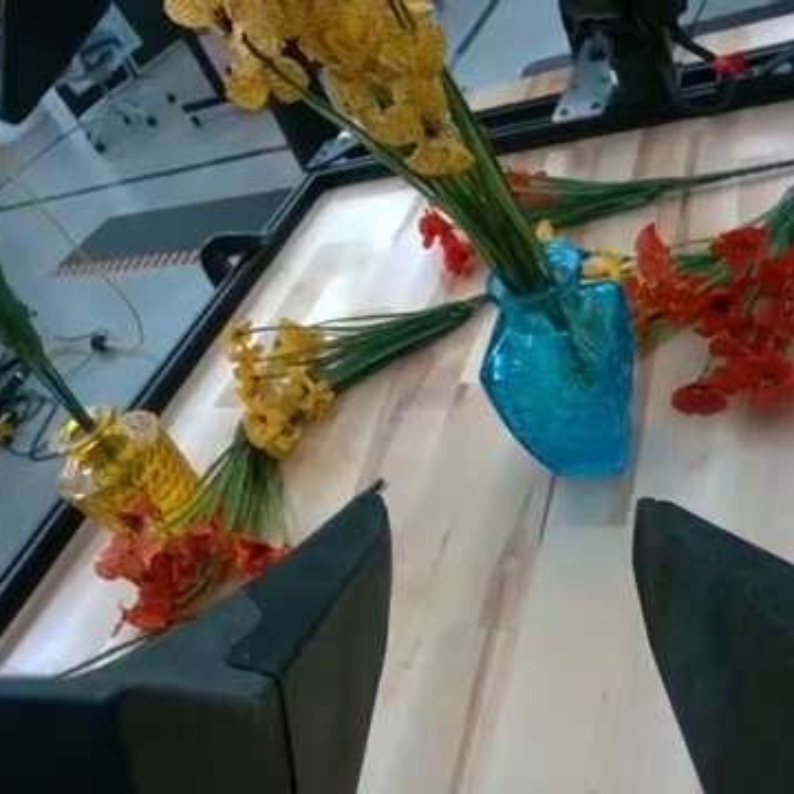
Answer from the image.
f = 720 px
Operator: If the blue vase located at (559, 362) is tapped gently on its left side as the camera sees it, so it shifts a bit, are the amber vase located at (126, 473) and the blue vase located at (559, 362) further apart or closer together afterwards?
Robot: further apart
Operator: Does the amber vase located at (126, 473) appear somewhere other than right of the photo's centre?
Robot: yes
